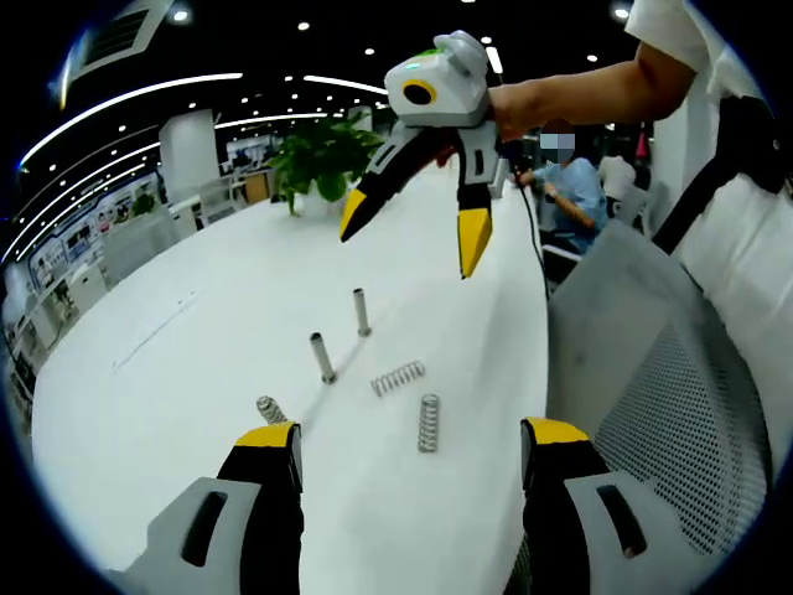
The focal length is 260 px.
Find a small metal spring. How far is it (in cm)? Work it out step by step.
Pixel: (411, 371)
Opposite edges: (374, 389), (423, 365)
Size in the image = sqrt((423 - 374)**2 + (389 - 365)**2) = 55 px
True size ~ 5.4 cm
Distance from the camera = focal length * true size / size in the image = 260 * 5.4 / 55 = 25.5 cm
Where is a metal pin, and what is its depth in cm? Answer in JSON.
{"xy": [328, 377], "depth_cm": 24.6}
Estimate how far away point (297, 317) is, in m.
0.337
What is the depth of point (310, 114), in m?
4.612
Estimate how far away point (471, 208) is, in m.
0.176
